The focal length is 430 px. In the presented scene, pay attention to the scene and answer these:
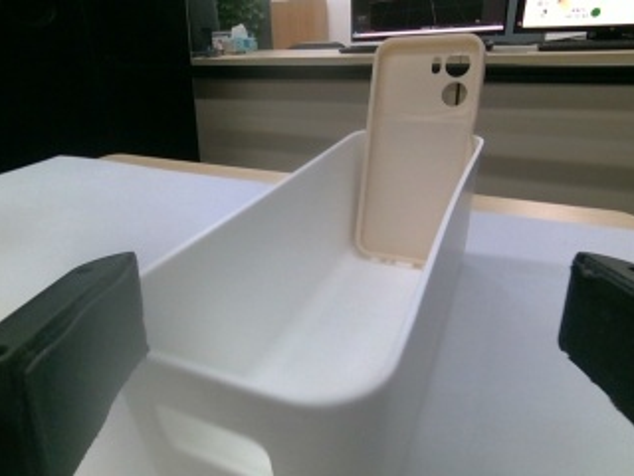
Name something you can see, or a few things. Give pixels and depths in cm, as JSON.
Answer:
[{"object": "bin", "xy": [220, 260], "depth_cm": 19.5}, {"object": "phone case", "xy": [419, 149], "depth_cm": 32.9}]

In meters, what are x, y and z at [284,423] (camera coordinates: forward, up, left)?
(0.105, -0.045, 0.008)

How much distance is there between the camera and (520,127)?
4.527 feet

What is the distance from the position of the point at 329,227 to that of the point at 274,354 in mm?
102

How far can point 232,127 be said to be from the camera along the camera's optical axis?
1805 millimetres

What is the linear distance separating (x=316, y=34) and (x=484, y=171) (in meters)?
3.500

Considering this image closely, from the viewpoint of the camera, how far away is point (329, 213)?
30.6 centimetres

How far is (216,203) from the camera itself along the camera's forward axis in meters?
0.475

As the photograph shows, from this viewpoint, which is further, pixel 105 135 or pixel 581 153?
pixel 105 135

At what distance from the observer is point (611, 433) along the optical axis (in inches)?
8.04

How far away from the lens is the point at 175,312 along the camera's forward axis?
0.172 m

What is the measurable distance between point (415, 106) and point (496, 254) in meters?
0.138

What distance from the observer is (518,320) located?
0.280 m

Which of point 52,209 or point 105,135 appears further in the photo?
point 105,135

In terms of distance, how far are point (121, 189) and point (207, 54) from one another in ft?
5.102

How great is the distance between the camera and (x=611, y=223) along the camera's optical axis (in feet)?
1.436

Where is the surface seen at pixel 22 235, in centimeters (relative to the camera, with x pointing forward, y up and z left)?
(42.3, 0.3, 29.3)
